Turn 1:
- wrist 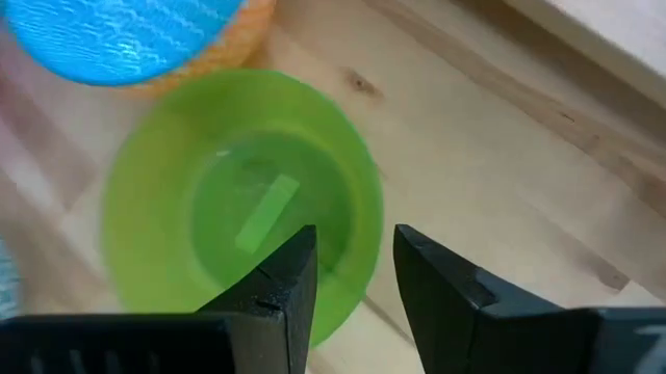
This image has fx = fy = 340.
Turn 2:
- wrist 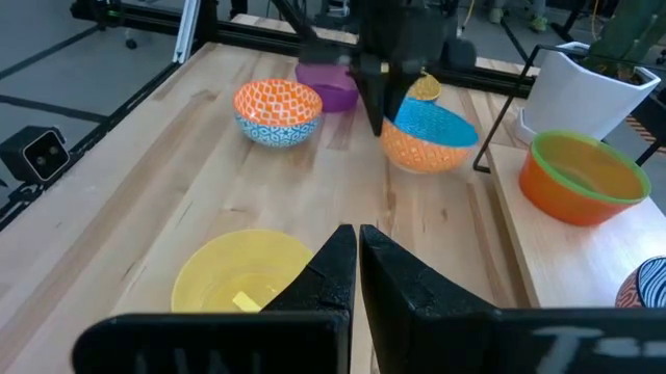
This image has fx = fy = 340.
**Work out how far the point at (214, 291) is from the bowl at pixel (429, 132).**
Approximately 35 centimeters.

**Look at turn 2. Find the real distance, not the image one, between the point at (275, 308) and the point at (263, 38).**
Approximately 72 centimeters.

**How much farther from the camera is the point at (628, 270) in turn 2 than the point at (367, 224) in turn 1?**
16 centimeters.

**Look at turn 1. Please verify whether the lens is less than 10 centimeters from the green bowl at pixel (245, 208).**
No.

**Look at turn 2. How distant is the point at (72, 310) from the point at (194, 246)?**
Approximately 11 centimeters.

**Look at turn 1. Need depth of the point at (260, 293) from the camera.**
Approximately 6 centimeters.

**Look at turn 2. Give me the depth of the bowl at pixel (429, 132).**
Approximately 48 centimeters.

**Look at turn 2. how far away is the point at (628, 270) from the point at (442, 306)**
Approximately 38 centimeters.

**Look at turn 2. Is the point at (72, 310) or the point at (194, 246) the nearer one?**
The point at (72, 310).

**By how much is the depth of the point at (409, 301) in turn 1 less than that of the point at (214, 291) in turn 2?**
21 centimeters.

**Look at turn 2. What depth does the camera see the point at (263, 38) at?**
Approximately 69 centimeters.

